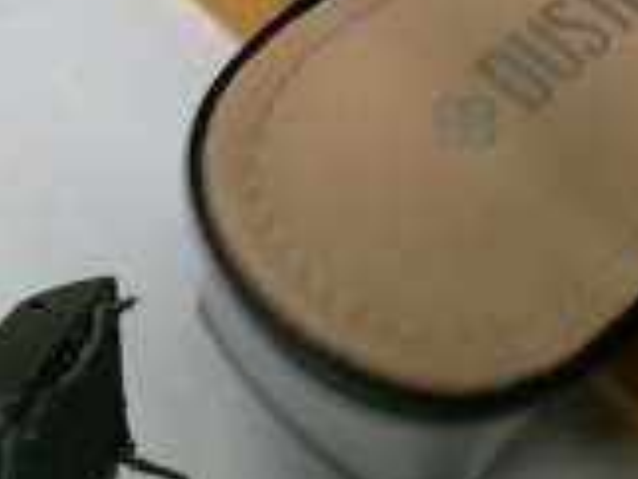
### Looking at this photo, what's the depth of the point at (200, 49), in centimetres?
16.9 centimetres.

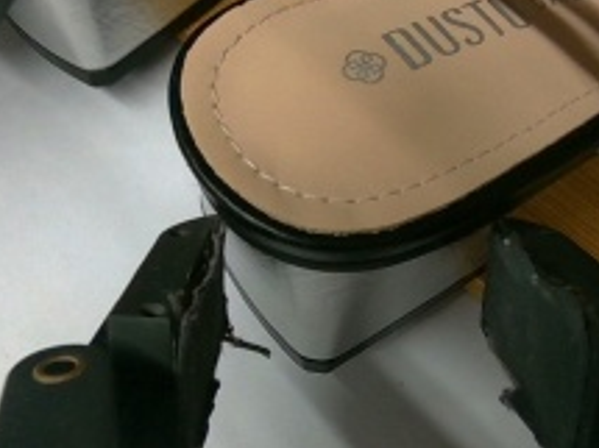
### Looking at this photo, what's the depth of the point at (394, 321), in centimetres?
13.1 centimetres.

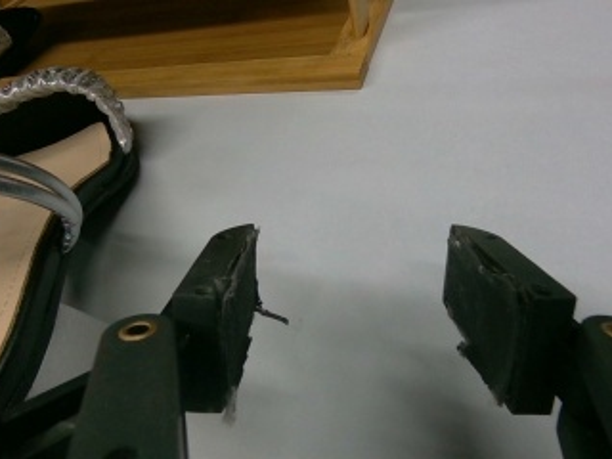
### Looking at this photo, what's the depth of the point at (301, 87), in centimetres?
22.4 centimetres.

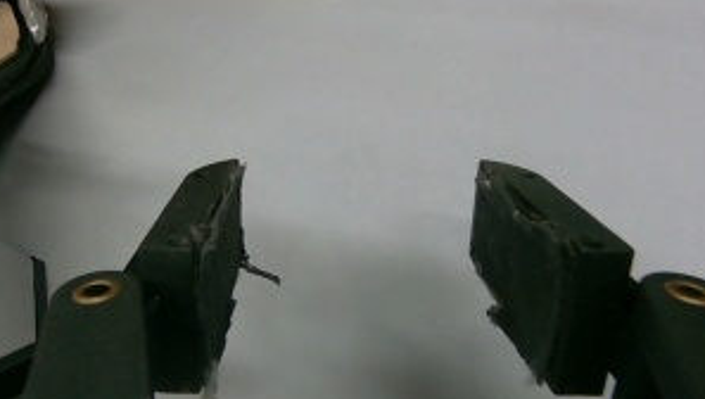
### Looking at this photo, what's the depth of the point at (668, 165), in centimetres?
15.8 centimetres.

